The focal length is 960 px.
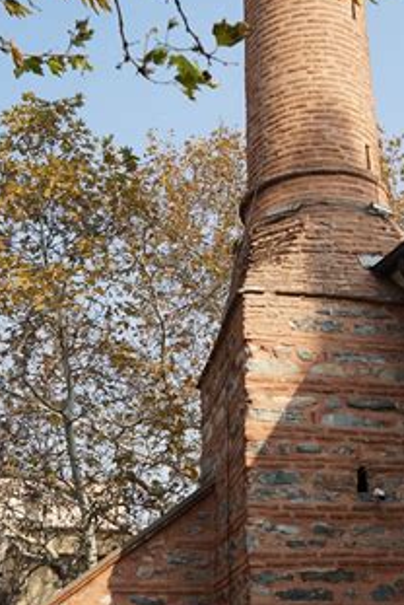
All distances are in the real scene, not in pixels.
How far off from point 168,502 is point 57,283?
3.23 metres

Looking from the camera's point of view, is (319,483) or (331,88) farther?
(331,88)

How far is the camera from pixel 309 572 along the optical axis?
623cm

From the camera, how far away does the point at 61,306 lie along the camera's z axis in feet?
40.5

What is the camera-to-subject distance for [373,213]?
25.6 feet

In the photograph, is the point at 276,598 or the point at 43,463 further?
the point at 43,463

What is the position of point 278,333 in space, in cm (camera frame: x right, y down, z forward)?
(55, 22, 687)

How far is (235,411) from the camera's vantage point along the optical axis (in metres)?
6.94

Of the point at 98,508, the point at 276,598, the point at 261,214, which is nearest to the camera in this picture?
the point at 276,598

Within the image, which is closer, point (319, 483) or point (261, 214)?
point (319, 483)

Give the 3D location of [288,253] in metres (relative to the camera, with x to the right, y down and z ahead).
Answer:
(0.67, -0.38, 7.42)

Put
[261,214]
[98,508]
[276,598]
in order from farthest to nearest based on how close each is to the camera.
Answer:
[98,508]
[261,214]
[276,598]

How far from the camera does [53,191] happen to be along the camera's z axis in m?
12.8

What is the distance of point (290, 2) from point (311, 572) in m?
5.04

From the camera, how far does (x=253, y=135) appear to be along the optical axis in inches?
336

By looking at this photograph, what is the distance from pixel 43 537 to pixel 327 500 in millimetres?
6454

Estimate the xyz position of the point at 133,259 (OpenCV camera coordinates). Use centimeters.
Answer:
(-96, -60, 1340)

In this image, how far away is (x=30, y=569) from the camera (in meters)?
12.6

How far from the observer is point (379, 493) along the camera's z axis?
6508 mm

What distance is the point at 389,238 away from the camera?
767 cm

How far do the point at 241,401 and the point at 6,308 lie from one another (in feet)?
20.3

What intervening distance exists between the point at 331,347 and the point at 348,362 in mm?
170

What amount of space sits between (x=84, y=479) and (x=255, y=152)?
19.3 ft
